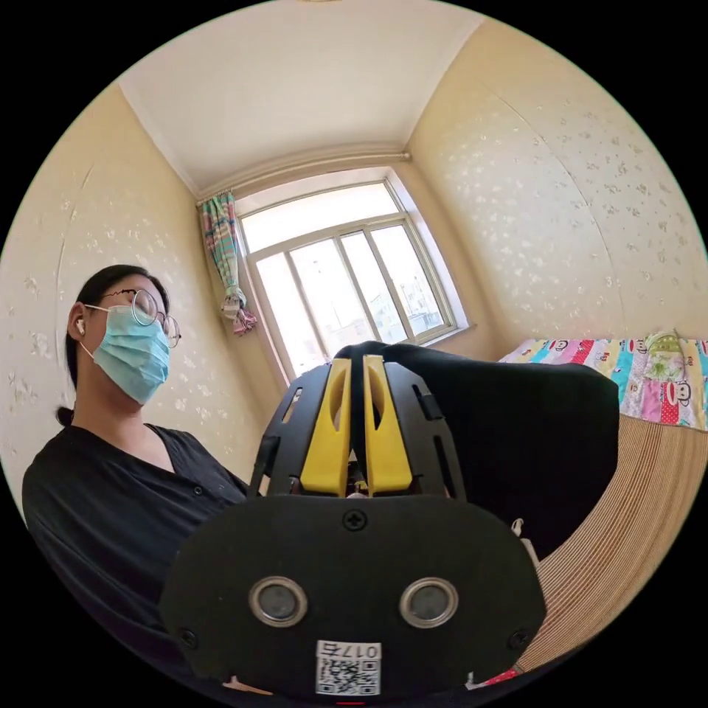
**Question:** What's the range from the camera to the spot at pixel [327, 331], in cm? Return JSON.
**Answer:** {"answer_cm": 167.3}

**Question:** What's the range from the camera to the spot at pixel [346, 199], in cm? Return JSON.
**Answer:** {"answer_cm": 166.3}

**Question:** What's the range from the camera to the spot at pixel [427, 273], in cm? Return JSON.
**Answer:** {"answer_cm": 182.2}

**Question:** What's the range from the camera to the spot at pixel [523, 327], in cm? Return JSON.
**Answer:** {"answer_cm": 134.0}

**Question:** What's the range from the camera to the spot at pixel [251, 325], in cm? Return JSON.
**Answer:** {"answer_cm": 138.4}

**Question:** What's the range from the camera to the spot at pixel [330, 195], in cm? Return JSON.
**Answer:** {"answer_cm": 163.5}

